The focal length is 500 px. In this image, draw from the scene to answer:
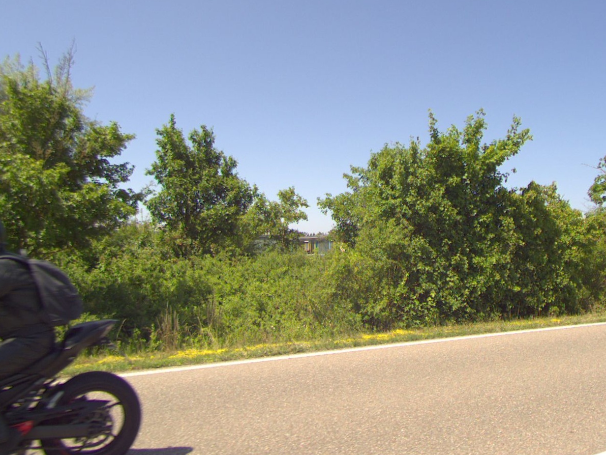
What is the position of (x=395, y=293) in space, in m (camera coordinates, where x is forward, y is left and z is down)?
(11.14, -2.08, 1.43)

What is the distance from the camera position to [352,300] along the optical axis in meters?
10.8

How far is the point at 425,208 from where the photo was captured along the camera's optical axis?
11978mm

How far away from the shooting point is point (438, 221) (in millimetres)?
11851

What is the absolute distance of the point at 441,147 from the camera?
38.9ft

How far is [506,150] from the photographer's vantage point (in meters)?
12.5

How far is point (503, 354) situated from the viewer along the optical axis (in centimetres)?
682

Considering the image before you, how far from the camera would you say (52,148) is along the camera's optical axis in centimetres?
990

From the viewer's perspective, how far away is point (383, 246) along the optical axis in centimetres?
1132

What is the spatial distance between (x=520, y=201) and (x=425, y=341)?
22.1 ft

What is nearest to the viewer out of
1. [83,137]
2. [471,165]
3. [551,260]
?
[83,137]

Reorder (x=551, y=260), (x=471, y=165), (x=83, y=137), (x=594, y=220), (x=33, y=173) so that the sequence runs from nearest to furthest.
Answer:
1. (x=33, y=173)
2. (x=83, y=137)
3. (x=471, y=165)
4. (x=551, y=260)
5. (x=594, y=220)

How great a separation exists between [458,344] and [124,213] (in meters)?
6.87

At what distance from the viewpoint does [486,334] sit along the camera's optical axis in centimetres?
835

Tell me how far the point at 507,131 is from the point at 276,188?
13.4 metres

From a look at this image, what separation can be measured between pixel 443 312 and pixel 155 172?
1008 centimetres

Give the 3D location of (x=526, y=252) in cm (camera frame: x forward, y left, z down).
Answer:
(1316, -596, 63)

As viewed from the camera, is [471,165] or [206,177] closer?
[471,165]

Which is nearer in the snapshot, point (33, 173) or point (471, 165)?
point (33, 173)

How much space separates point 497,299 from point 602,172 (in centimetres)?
1097

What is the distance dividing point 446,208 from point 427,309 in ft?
7.54

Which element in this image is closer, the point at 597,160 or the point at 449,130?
the point at 449,130

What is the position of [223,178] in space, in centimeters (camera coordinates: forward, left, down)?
(1659, 259, -154)
